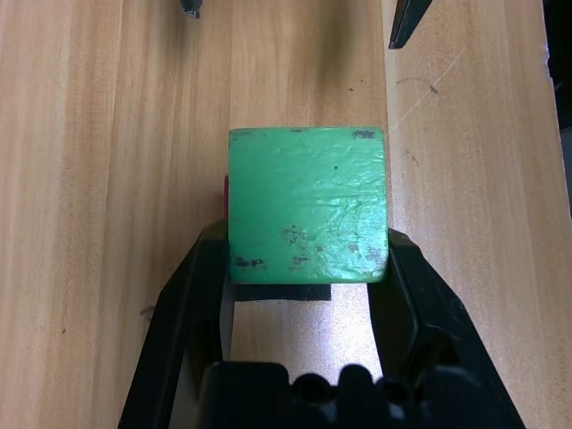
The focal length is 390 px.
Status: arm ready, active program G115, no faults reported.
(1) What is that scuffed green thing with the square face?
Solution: A block
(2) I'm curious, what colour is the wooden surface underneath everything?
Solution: The wooden surface is light brown.
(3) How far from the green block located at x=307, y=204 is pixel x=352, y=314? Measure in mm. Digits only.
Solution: 106
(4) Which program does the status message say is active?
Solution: The active program is G115.
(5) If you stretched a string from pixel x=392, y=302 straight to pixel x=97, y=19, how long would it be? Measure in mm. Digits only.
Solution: 206
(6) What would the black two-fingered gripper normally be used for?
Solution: Grasping and holding objects
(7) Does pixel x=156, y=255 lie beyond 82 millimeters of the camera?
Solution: yes
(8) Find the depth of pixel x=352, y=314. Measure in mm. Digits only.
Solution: 182
